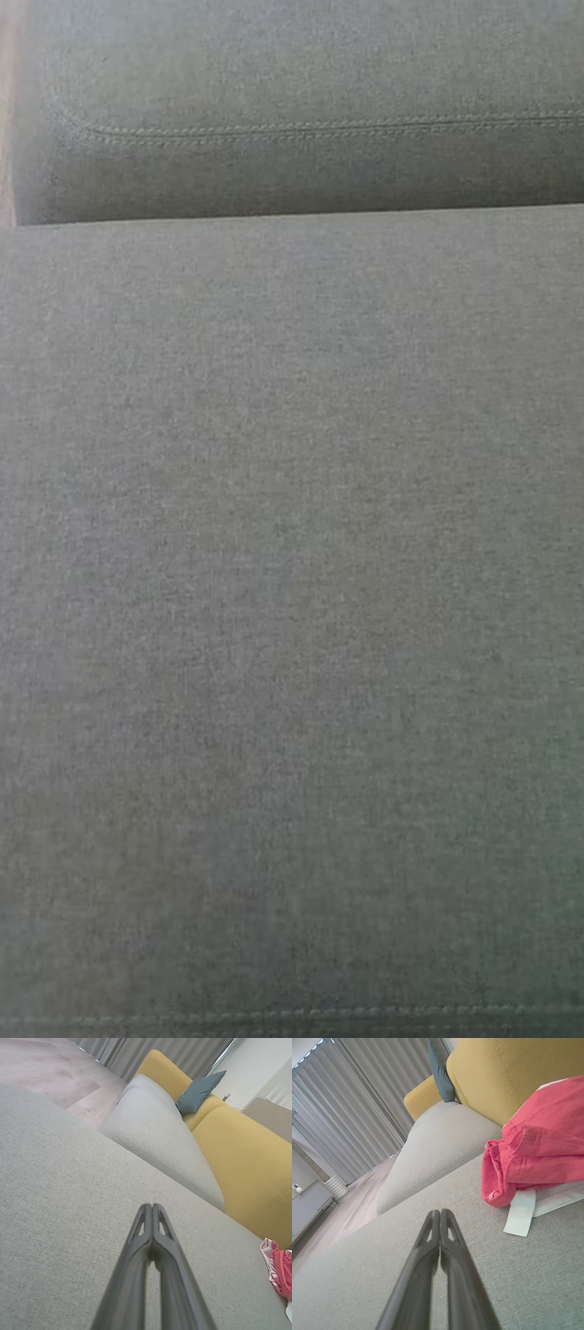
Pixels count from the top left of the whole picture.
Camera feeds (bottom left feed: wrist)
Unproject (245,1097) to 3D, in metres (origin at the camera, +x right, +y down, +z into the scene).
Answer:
(0.955, -0.835, 1.900)

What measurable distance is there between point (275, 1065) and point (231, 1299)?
2.170 metres

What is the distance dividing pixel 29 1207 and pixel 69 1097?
149.4cm

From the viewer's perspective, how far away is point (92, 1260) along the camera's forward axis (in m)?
0.210

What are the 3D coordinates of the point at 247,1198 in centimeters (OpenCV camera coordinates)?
(41.4, 6.0, 79.2)

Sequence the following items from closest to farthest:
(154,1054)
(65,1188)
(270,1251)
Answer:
1. (65,1188)
2. (270,1251)
3. (154,1054)

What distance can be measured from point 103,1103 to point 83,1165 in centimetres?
174.6

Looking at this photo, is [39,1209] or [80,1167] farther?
[80,1167]

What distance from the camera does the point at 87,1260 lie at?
0.676 feet

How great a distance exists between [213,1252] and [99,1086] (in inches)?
90.31

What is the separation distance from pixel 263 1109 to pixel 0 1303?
192.1cm

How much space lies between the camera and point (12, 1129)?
0.286 m

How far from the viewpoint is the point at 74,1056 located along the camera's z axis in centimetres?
250.1

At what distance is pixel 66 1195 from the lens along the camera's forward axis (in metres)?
0.249

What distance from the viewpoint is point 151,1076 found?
2680mm

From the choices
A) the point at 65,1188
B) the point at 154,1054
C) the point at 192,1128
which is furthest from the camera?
the point at 154,1054

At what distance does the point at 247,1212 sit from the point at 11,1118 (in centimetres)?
79.9

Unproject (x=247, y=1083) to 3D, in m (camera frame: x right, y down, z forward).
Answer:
(1.032, -1.021, 2.010)

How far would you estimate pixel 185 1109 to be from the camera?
192.2cm

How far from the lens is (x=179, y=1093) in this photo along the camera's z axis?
2.685 metres

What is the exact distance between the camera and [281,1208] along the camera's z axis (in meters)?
0.715

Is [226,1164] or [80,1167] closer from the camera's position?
[80,1167]

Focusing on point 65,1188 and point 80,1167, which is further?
point 80,1167
